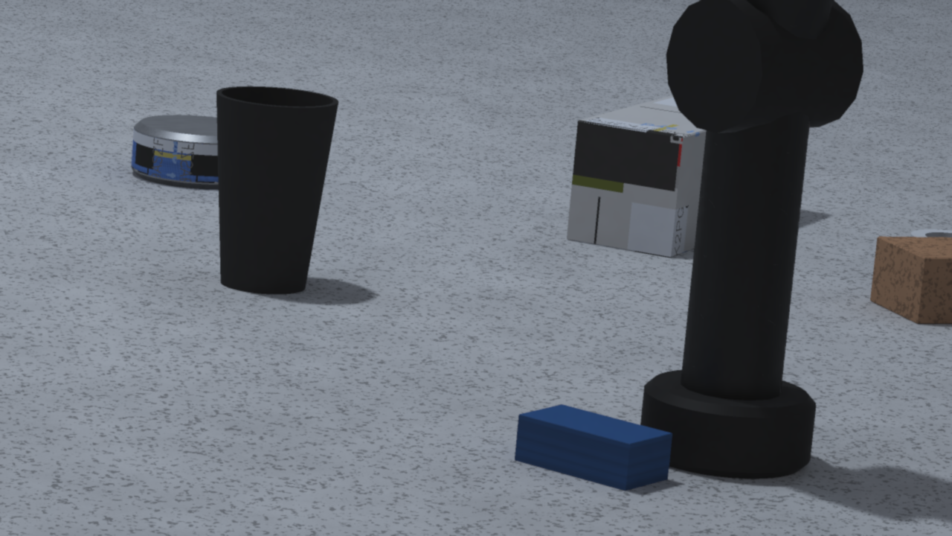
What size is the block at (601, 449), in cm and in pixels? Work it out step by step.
Actual span ≈ 7.4 cm
Edges: (517, 427), (668, 467)
Span in pixels = √((668 - 517)² + (467 - 427)²) = 156 px
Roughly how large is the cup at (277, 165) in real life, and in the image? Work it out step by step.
Actual span ≈ 12.2 cm
Edges: (277, 87), (277, 294)
Span in pixels = 294 - 87 = 207 px
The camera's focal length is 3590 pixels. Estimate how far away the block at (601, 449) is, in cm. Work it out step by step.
Depth = focal length × actual span / span in pixels = 3590 × 7.4 / 156 = 170.3 cm
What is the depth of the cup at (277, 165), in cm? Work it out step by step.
Depth = focal length × actual span / span in pixels = 3590 × 12.2 / 207 = 211.6 cm
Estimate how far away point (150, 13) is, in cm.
310.6
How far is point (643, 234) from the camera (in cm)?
223.2
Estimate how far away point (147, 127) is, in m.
2.323
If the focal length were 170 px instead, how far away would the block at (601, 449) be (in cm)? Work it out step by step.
Depth = focal length × actual span / span in pixels = 170 × 7.4 / 156 = 8.1 cm
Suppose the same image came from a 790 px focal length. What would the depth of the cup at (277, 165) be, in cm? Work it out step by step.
Depth = focal length × actual span / span in pixels = 790 × 12.2 / 207 = 46.6 cm
